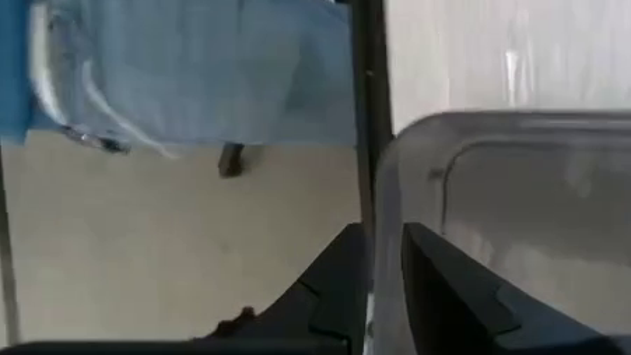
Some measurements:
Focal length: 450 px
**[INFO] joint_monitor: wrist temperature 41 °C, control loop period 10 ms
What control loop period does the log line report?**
10 ms

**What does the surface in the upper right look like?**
It is a pale, whitish tabletop with a dark edge.

**Range to pixel (396, 66) in metres? Leave out the unit.**
0.231

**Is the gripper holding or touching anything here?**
Its black fingers are around the edge of a grey plastic container.

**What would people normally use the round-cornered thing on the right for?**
It would normally be used for holding or storing things.

